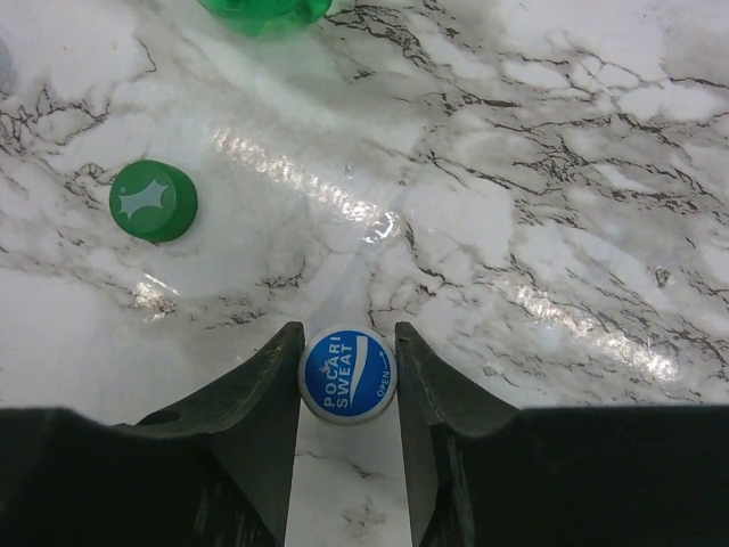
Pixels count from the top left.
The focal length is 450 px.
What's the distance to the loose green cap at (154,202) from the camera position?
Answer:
Depth: 6.4 inches.
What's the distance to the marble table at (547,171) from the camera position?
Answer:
Depth: 6.4 inches.
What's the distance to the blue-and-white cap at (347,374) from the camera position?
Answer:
Depth: 5.0 inches.
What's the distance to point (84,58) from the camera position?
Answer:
Depth: 7.0 inches.
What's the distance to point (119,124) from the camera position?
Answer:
Depth: 7.0 inches.
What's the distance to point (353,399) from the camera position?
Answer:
Depth: 4.9 inches.
